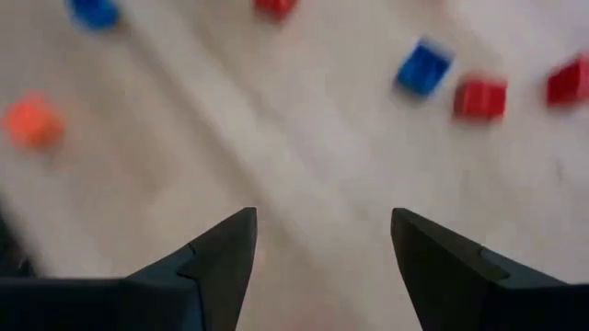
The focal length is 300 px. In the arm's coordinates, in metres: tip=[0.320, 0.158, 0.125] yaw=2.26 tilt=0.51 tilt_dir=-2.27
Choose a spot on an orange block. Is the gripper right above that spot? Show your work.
Orange block: at (33, 123)
Where the gripper would land: (326, 213)
Error right in the image ≈ -0.239 m
Error up in the image ≈ 0.073 m
Image right, in the arm's axes = (cos(yaw), sin(yaw)) = (cos(2.26), sin(2.26)) = (-0.636, 0.772)
Image up, in the arm's axes = (-sin(yaw), cos(yaw)) = (-0.772, -0.636)
Move = error right · image right + error up · image up = -0.239 · (-0.636, 0.772) + 0.073 · (-0.772, -0.636) = (0.096, -0.231) m
Goal = tip + move = (0.320, 0.158) + (0.096, -0.231) = (0.416, -0.073) m
Length of the move = √(0.096² + (-0.231)²) = 0.250 m
Lined up (within 0.02 m)? 0.250 ≥ 0.02, so no
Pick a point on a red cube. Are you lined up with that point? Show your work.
Red cube: at (481, 92)
Where the gripper would land: (326, 213)
Error right in the image ≈ 0.122 m
Error up in the image ≈ 0.095 m
Image right, in the arm's axes = (cos(yaw), sin(yaw)) = (cos(2.26), sin(2.26)) = (-0.636, 0.772)
Image up, in the arm's axes = (-sin(yaw), cos(yaw)) = (-0.772, -0.636)
Move = error right · image right + error up · image up = 0.122 · (-0.636, 0.772) + 0.095 · (-0.772, -0.636) = (-0.151, 0.034) m
Goal = tip + move = (0.320, 0.158) + (-0.151, 0.034) = (0.169, 0.192) m
Length of the move = √((-0.151)² + 0.034²) = 0.155 m
Lined up (within 0.02 m)? 0.155 ≥ 0.02, so no
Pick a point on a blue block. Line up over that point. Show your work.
Blue block: at (426, 65)
Where the gripper would land: (326, 213)
Error right in the image ≈ 0.080 m
Error up in the image ≈ 0.116 m
Image right, in the arm's axes = (cos(yaw), sin(yaw)) = (cos(2.26), sin(2.26)) = (-0.636, 0.772)
Image up, in the arm's axes = (-sin(yaw), cos(yaw)) = (-0.772, -0.636)
Move = error right · image right + error up · image up = 0.080 · (-0.636, 0.772) + 0.116 · (-0.772, -0.636) = (-0.140, -0.012) m
Goal = tip + move = (0.320, 0.158) + (-0.140, -0.012) = (0.180, 0.146) m
Length of the move = √((-0.140)² + (-0.012)²) = 0.141 m
Lined up before the move (within 0.02 m)? 0.141 ≥ 0.02, so no
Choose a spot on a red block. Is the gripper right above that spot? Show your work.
Red block: at (567, 91)
Where the gripper would land: (326, 213)
Error right in the image ≈ 0.188 m
Error up in the image ≈ 0.095 m
Image right, in the arm's axes = (cos(yaw), sin(yaw)) = (cos(2.26), sin(2.26)) = (-0.636, 0.772)
Image up, in the arm's axes = (-sin(yaw), cos(yaw)) = (-0.772, -0.636)
Move = error right · image right + error up · image up = 0.188 · (-0.636, 0.772) + 0.095 · (-0.772, -0.636) = (-0.193, 0.085) m
Goal = tip + move = (0.320, 0.158) + (-0.193, 0.085) = (0.127, 0.243) m
Length of the move = √((-0.193)² + 0.085²) = 0.211 m
Lined up (within 0.02 m)? 0.211 ≥ 0.02, so no
